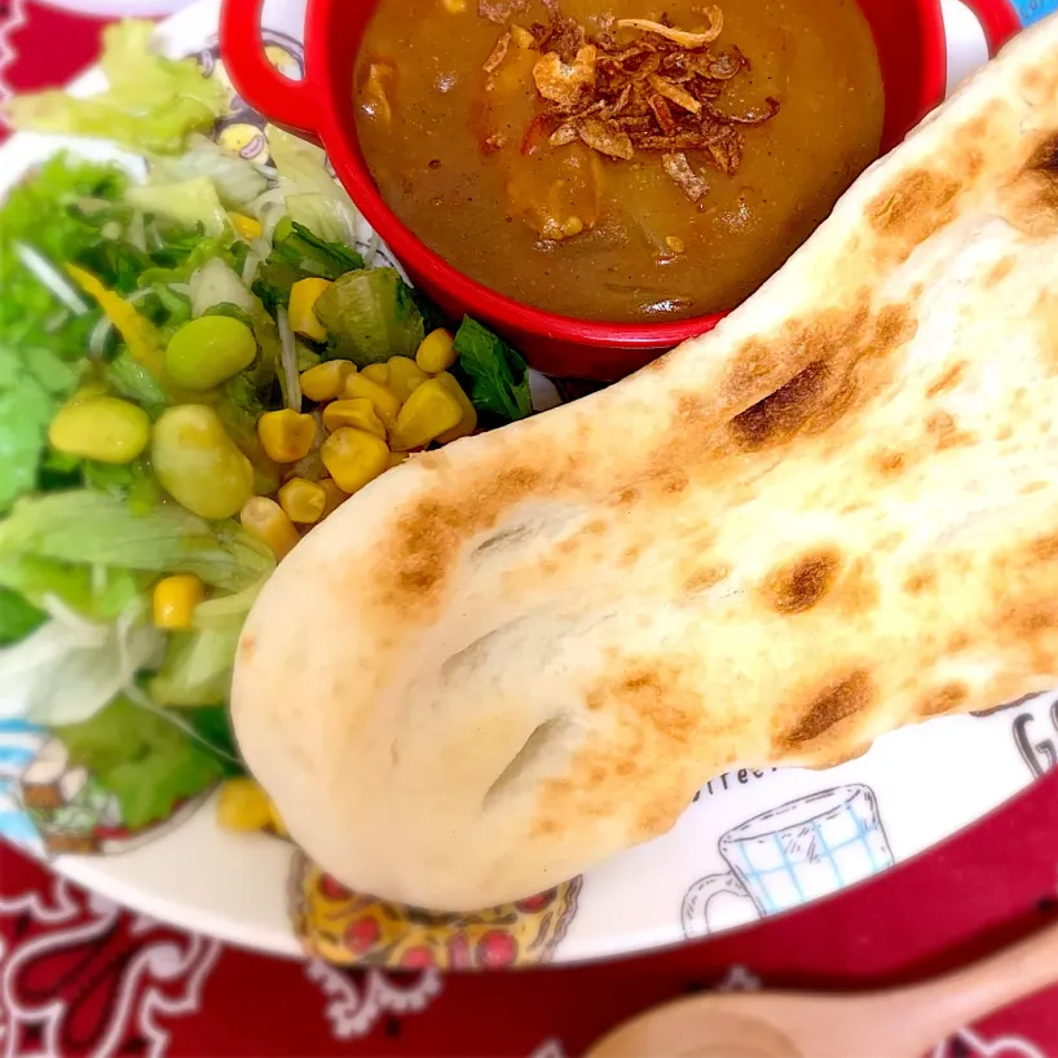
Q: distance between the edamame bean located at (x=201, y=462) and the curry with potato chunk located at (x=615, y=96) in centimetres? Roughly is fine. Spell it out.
Eight centimetres.
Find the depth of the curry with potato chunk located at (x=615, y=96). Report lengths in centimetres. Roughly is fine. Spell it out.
Twenty-four centimetres.
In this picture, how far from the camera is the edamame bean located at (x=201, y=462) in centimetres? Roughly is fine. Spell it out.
Twenty-four centimetres.
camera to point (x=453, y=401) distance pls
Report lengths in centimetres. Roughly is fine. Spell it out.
Twenty-four centimetres.
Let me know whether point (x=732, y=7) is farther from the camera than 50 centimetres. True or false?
False.
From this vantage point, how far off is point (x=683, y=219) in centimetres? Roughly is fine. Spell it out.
Twenty-four centimetres.
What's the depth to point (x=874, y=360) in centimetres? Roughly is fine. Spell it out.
Twenty-one centimetres.
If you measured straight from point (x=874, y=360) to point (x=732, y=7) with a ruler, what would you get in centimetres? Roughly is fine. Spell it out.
Seven centimetres.
